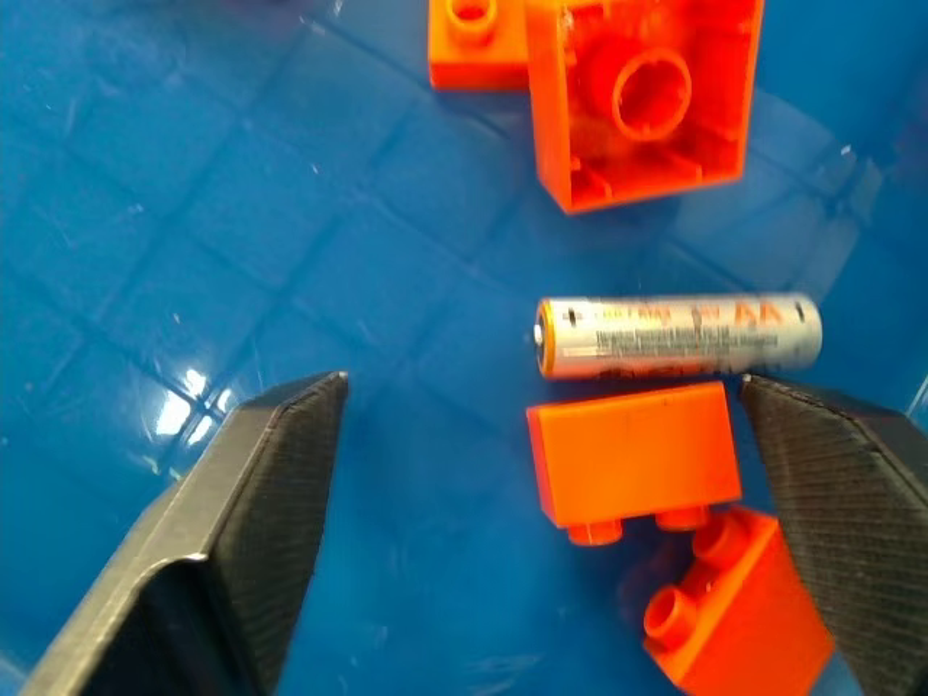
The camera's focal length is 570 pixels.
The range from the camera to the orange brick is 0.099 m.
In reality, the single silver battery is 0.014 m wide.
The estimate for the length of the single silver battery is 0.053 m.
